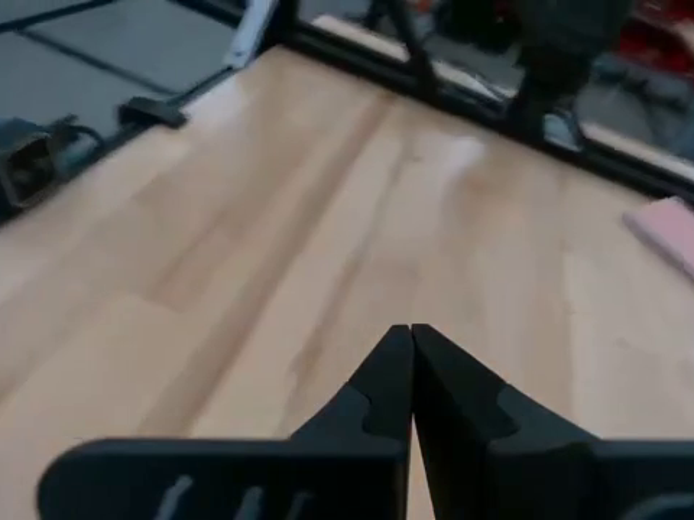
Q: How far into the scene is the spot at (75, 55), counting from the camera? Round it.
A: Roughly 218 centimeters.
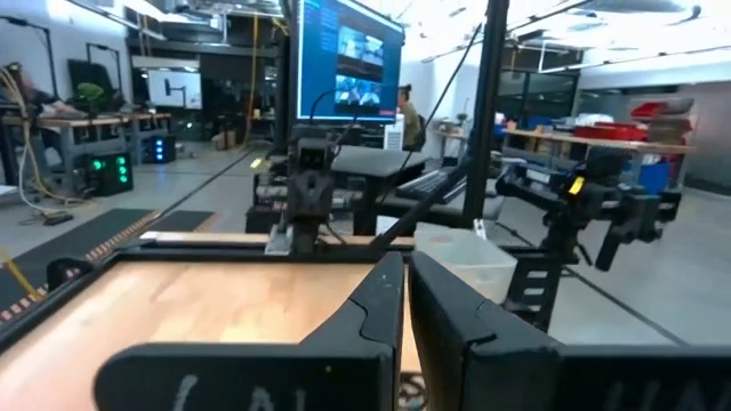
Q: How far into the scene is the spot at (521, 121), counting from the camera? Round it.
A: Roughly 531 centimeters.
